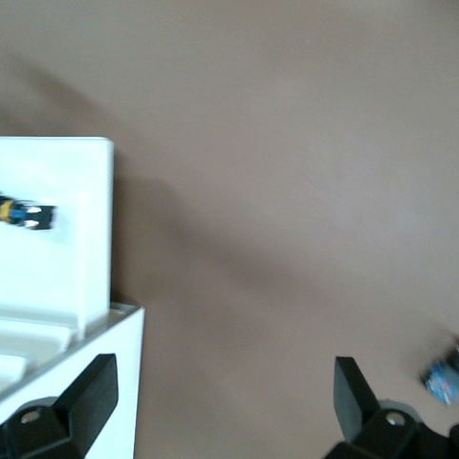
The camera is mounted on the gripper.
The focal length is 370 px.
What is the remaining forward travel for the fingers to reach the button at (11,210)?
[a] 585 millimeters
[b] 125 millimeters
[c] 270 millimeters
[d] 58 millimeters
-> [c]
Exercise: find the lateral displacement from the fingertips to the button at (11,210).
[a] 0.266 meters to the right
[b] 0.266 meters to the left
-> [b]
